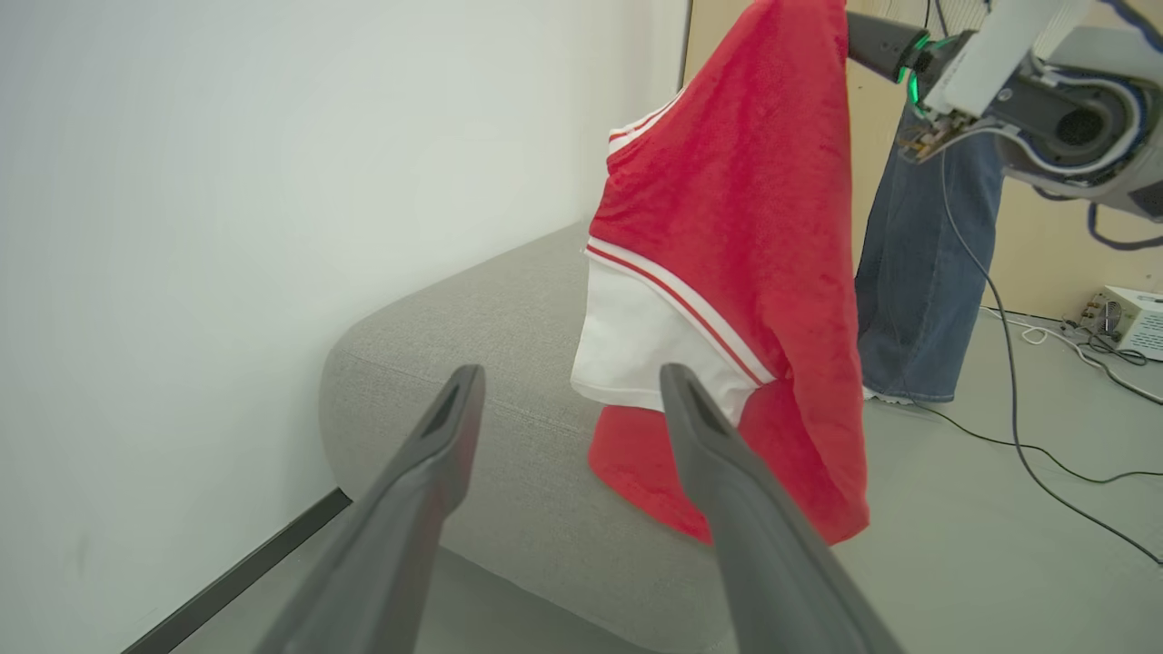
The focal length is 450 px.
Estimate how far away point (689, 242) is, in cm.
28.7
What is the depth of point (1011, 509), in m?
0.732
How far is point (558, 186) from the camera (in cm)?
108.1
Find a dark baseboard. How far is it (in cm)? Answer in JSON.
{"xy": [187, 619], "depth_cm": 50.7}
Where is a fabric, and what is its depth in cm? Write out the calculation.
Location: (720, 225)
Edges: (591, 280), (850, 269)
Size in pixels = √((850 - 591)² + (280 - 269)²) = 259 px
Actual size ≈ 16.1 cm
Distance from the camera = focal length × actual size / size in pixels = 450 × 16.1 / 259 = 28.0 cm
